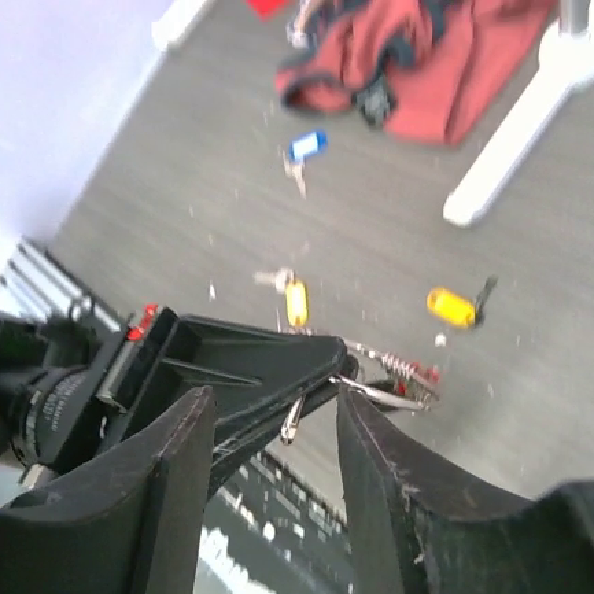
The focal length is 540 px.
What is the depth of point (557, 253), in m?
0.473
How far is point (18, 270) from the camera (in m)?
0.845
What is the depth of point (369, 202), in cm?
57.4
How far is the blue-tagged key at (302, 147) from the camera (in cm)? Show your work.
Physical size ≈ 4.9 cm
Endpoints: (289, 155), (326, 135)
Size in pixels = √((326 − 289)² + (155 − 135)²) = 42 px
Depth = focal length × physical size ÷ size in pixels = 540 × 4.9 ÷ 42 = 63.0 cm
